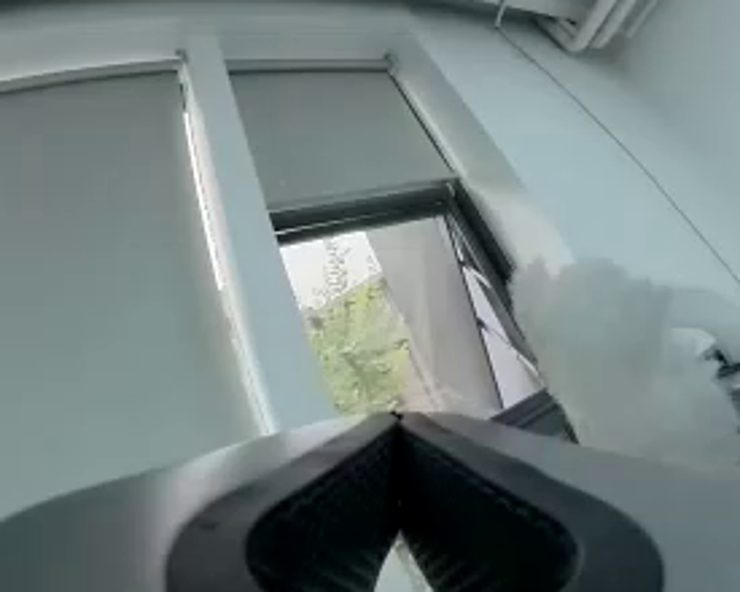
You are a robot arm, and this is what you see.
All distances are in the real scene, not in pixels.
Prompt: How far apart, point to point, are the point at (170, 410) and the point at (195, 340)? No need to be exact. Spell it out.
Response: Six inches

Prompt: Give the depth of the point at (47, 49) relative to the camera. No need to be exact. Spell it out.
Response: Thirty-seven inches

Prompt: The point at (361, 222) vs the point at (170, 410): is the first one farther from the camera? (Y/N)
Response: Y

Prompt: how far away is the point at (719, 203) from the camera in this shot
No need to be exact. Spell it out.
Response: Fifty-nine inches

Prompt: What's nearer the camera in this picture, the point at (302, 329) or the point at (507, 79)?
Response: The point at (302, 329)

Prompt: Say the depth of the point at (195, 340). No need to be exact. Spell it out.
Response: Thirty-four inches

Prompt: Kindly provide the distance between the point at (302, 329) and the point at (47, 49). No need to be exact. Spell it out.
Response: Forty-nine inches

Prompt: In three-dimensional space, how far apart are the point at (361, 222) and the point at (507, 79)? No need to be exact. Spell it out.
Response: Thirty-four inches

